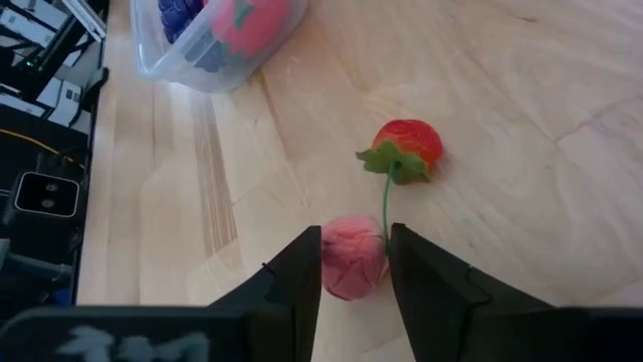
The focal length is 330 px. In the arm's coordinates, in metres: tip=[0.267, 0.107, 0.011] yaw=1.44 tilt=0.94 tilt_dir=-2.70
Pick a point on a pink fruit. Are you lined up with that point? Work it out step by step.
Pink fruit: pixel (353, 266)
Spot straight below the gripper: (354, 238)
Error right in the picture ≈ 0.000 m
Error up in the picture ≈ -0.010 m
Picture right, in the arm's axes = (cos(yaw), sin(yaw)) = (cos(1.44), sin(1.44)) = (0.130, 0.991)
Picture up, in the arm's axes = (-sin(yaw), cos(yaw)) = (-0.991, 0.130)
Move = error right × picture right + error up × picture up = 0.000 × (0.130, 0.991) + (-0.010) × (-0.991, 0.130) = (0.010, -0.001) m
New position = tip + move = (0.267, 0.107) + (0.010, -0.001) = (0.277, 0.106) m
Length of the move = √(0.010² + (-0.001)²) = 0.010 m
Lined up (within 0.02 m)? 0.010 < 0.02, so yes
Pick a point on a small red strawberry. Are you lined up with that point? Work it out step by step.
Small red strawberry: pixel (406, 148)
Spot straight below the gripper: (354, 238)
Error right in the picture ≈ 0.019 m
Error up in the picture ≈ 0.031 m
Picture right, in the arm's axes = (cos(yaw), sin(yaw)) = (cos(1.44), sin(1.44)) = (0.130, 0.991)
Picture up, in the arm's axes = (-sin(yaw), cos(yaw)) = (-0.991, 0.130)
Move = error right × picture right + error up × picture up = 0.019 × (0.130, 0.991) + 0.031 × (-0.991, 0.130) = (-0.028, 0.023) m
New position = tip + move = (0.267, 0.107) + (-0.028, 0.023) = (0.239, 0.130) m
Length of the move = √((-0.028)² + 0.023²) = 0.036 m
Lined up (within 0.02 m)? 0.036 ≥ 0.02, so no
